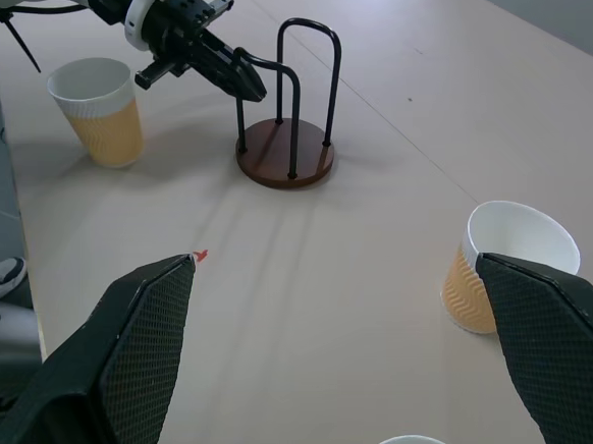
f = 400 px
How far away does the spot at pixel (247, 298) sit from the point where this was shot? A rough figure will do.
In this image, the depth of the spot at pixel (247, 298) is roughly 32 centimetres.
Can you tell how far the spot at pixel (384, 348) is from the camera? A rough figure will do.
The camera sees the spot at pixel (384, 348) at a depth of 30 centimetres.
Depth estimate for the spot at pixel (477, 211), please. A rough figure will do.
The camera is separated from the spot at pixel (477, 211) by 28 centimetres.
